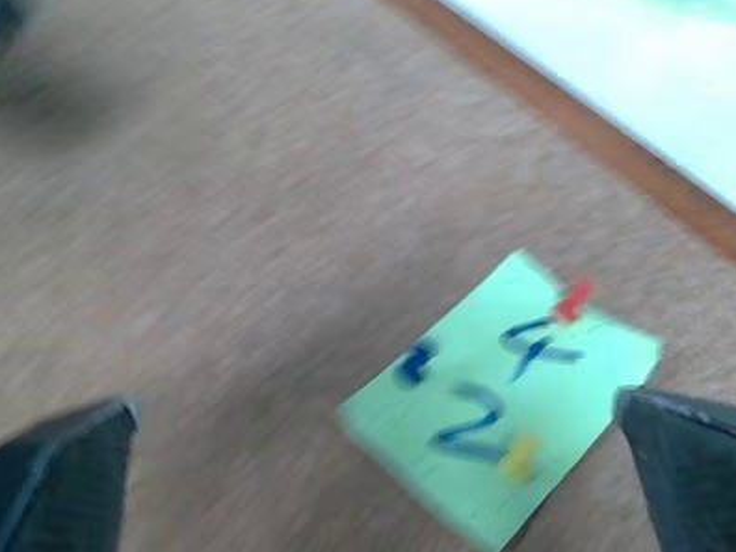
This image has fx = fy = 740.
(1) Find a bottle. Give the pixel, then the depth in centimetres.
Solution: Not found.
(2) Locate the yellow pushpin and estimate the distance from the camera (centimetres).
Solution: (519, 460), 18 centimeters
(3) Give a pixel on a red pushpin, and its distance along the optical axis in centimetres.
Solution: (573, 298), 21 centimeters
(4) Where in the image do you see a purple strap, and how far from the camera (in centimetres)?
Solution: Not found.
